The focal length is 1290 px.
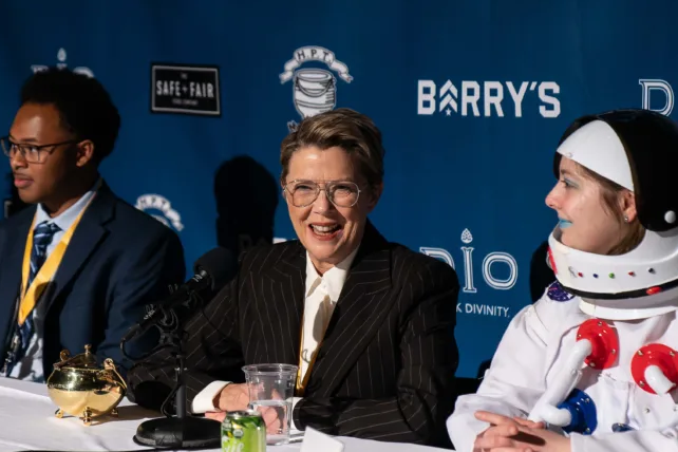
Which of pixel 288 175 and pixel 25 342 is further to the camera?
pixel 25 342

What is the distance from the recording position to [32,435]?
7.84 feet

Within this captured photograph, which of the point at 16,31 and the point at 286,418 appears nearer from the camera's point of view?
the point at 286,418

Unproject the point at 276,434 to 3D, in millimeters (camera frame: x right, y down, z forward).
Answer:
(-116, 386, 2394)

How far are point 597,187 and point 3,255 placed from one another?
6.47ft

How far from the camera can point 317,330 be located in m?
2.89

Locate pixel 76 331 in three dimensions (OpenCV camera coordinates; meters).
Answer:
(-0.71, 0.29, 3.48)

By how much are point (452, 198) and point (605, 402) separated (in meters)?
1.57

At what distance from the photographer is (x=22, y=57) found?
4716 millimetres

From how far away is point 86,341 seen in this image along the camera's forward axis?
3462mm

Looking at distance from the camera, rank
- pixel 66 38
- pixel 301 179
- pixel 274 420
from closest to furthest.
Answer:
pixel 274 420
pixel 301 179
pixel 66 38

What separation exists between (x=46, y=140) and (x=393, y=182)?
105cm

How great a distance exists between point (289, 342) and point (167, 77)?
1.74m

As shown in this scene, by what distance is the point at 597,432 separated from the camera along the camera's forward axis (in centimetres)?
226

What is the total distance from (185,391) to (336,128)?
2.48 ft

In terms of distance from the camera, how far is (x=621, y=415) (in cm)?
231

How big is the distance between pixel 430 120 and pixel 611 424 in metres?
1.69

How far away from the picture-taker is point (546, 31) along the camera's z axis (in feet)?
11.9

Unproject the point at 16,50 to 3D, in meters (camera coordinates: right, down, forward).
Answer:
(-1.19, -0.65, 4.73)

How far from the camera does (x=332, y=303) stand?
9.50 ft

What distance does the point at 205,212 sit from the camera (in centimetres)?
434

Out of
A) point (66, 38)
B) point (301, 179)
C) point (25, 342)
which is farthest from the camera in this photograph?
point (66, 38)

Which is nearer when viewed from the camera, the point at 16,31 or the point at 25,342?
the point at 25,342
